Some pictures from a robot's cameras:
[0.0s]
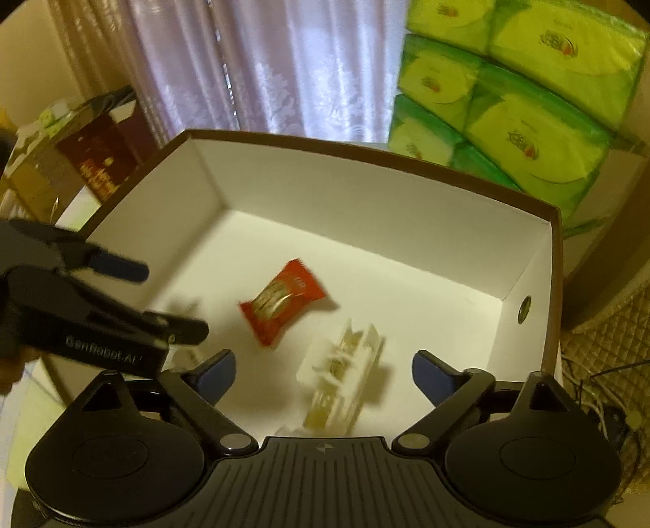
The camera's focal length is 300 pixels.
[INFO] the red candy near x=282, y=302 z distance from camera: 0.234 m
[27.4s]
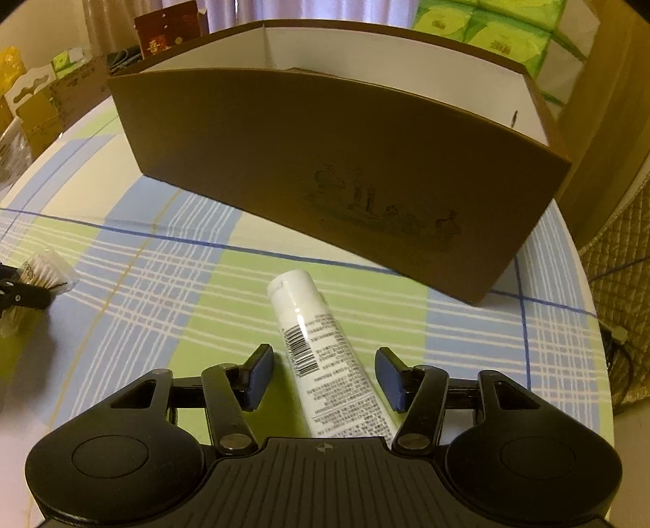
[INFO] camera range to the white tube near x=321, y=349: 0.142 m
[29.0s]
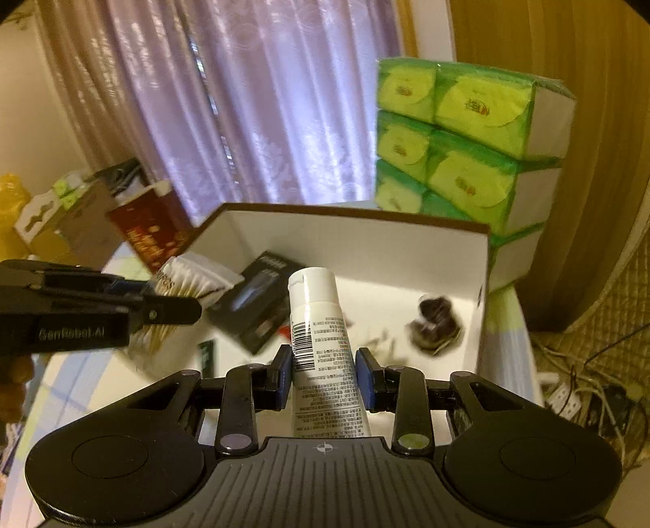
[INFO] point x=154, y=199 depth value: 0.379 m
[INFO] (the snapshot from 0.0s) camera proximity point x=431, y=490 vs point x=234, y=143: Point x=431, y=490
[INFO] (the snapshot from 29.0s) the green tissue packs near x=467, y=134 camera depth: 0.254 m
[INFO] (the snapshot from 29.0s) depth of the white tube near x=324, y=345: 0.128 m
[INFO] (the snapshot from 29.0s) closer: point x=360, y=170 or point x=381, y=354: Point x=381, y=354
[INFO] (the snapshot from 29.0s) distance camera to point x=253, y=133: 1.168 m
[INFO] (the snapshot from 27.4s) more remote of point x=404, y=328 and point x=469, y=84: Point x=469, y=84
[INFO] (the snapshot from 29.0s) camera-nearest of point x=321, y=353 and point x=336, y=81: Point x=321, y=353
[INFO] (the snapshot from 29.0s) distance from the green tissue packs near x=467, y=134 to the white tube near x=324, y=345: 0.259 m
